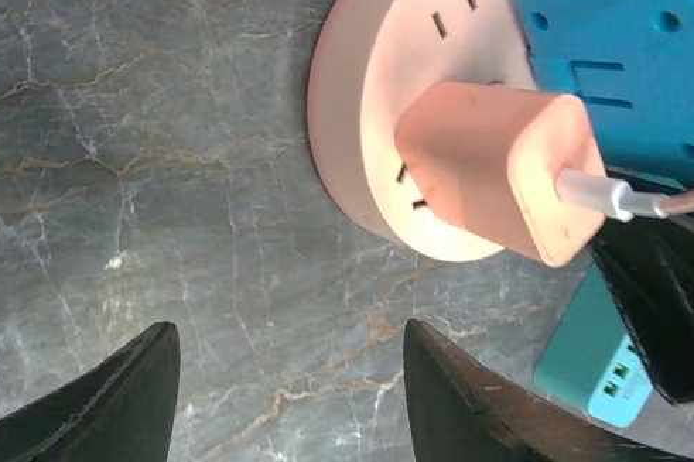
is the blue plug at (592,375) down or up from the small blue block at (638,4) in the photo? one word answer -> down
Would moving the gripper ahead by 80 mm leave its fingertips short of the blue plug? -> no
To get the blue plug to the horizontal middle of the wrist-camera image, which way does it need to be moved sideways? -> left
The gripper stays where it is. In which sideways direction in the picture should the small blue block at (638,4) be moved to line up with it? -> left
